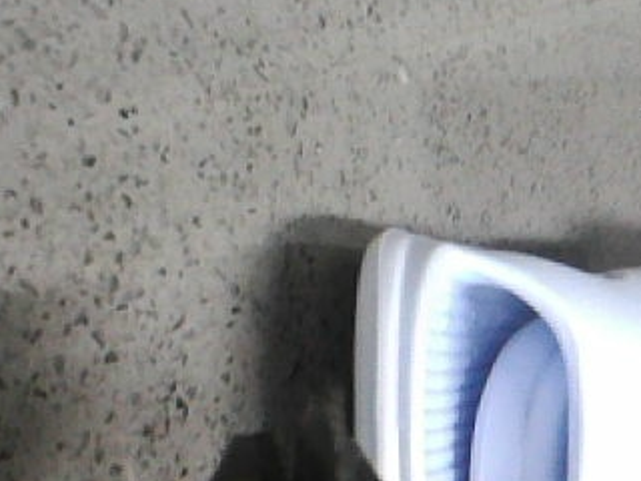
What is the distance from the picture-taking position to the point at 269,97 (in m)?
0.20

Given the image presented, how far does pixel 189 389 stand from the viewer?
0.18m

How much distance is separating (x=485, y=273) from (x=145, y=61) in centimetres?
8.0

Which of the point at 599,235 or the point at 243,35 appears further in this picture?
the point at 599,235

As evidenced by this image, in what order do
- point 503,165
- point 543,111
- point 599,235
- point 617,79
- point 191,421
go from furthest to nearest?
point 617,79 > point 599,235 > point 543,111 > point 503,165 > point 191,421

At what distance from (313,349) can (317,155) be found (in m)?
0.04

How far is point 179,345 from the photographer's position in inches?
6.99

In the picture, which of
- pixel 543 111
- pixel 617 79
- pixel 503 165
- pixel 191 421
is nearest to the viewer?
pixel 191 421

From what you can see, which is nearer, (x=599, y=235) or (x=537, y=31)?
(x=537, y=31)

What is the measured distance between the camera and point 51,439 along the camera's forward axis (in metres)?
0.15

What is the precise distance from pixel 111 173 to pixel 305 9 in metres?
0.07

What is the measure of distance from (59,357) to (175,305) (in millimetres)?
27

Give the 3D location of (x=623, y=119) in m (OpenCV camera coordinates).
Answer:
(0.108, -0.043, 0.356)

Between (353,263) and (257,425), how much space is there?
47 millimetres

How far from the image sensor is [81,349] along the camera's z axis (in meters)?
0.16

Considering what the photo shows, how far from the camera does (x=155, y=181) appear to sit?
17.8 cm

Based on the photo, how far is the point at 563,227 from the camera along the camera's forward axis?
30.9 cm

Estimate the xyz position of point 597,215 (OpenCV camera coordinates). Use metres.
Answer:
(0.092, -0.008, 0.330)

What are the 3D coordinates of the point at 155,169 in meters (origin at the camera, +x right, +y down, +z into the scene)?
(-0.030, -0.013, 0.178)

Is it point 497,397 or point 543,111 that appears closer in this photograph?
point 497,397

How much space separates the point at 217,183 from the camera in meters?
0.19

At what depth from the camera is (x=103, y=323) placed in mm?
165

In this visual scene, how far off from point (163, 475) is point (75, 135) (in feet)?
0.20
